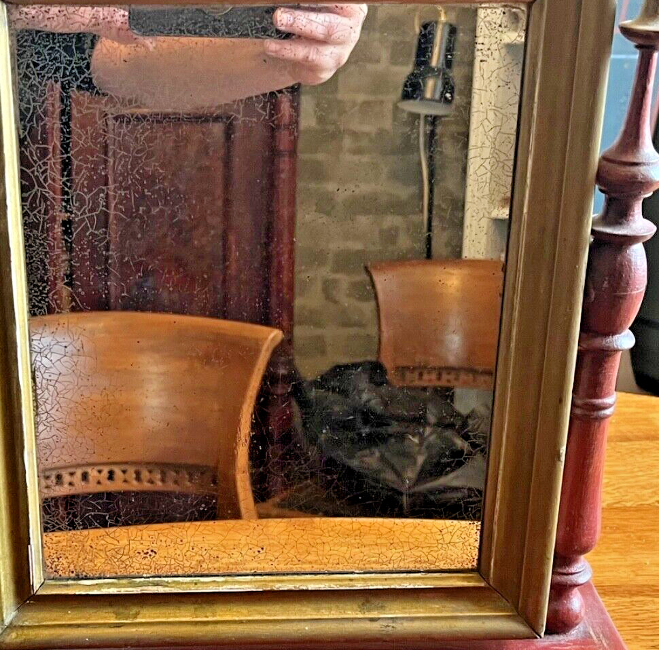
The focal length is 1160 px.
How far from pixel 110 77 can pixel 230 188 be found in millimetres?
96

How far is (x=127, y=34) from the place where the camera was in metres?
0.69

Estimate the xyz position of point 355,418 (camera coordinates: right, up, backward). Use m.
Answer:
(0.02, -0.06, -0.78)

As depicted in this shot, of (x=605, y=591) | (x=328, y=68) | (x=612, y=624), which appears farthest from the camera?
(x=605, y=591)

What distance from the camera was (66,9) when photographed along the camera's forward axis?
0.68 meters

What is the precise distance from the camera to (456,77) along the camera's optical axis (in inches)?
28.3

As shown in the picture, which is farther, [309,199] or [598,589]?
[598,589]

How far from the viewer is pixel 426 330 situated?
744mm

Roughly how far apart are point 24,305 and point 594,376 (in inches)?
15.0

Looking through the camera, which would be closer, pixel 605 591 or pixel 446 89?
pixel 446 89

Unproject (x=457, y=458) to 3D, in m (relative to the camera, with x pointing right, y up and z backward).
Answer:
(0.09, -0.09, -0.80)

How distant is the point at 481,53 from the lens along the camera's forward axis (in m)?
0.71

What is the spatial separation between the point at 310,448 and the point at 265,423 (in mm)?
37

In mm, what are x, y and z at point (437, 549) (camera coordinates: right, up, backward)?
(77, -160, -822)

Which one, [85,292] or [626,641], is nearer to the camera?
[85,292]

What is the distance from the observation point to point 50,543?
0.79 meters

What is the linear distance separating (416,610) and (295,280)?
257mm

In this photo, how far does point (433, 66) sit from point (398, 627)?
1.26 ft

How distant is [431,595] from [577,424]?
16 centimetres

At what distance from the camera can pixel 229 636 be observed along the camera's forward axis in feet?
2.63

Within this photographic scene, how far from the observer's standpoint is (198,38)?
695 millimetres

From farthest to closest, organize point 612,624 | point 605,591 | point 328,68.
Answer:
1. point 605,591
2. point 612,624
3. point 328,68

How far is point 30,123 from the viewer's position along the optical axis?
69 cm
